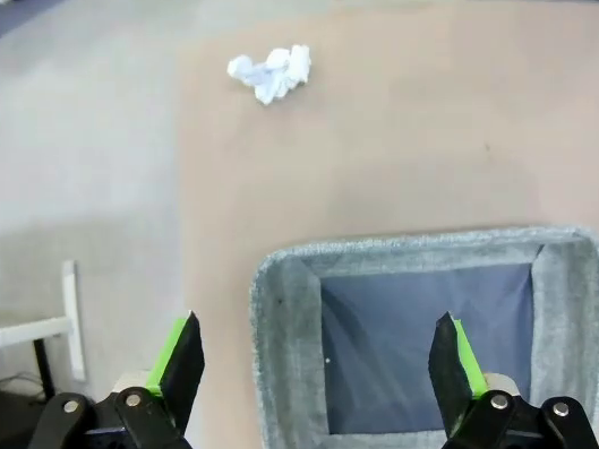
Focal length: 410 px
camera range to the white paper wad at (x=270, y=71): 39 cm
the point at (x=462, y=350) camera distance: 11 cm
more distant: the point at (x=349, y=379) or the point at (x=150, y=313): The point at (x=150, y=313)
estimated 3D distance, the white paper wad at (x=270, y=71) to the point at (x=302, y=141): 8 cm
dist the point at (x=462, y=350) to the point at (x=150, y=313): 143 cm
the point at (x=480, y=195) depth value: 36 cm
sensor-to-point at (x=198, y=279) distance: 41 cm
